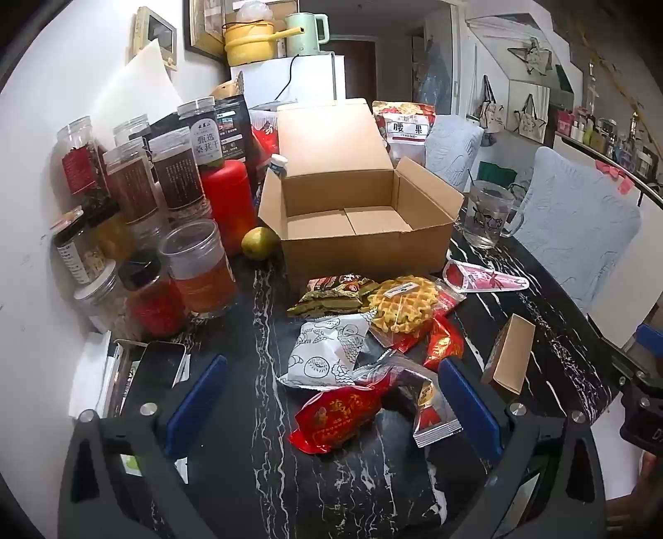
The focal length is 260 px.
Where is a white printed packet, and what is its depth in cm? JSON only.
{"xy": [327, 353], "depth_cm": 21.4}
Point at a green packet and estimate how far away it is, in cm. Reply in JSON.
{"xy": [327, 301], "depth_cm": 27.4}
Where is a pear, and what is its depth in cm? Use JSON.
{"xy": [259, 243], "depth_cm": 38.0}
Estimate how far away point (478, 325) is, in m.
0.29
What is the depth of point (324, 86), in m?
0.90
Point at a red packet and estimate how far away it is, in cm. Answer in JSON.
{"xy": [336, 415], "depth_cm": 17.0}
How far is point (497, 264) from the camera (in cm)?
38.0
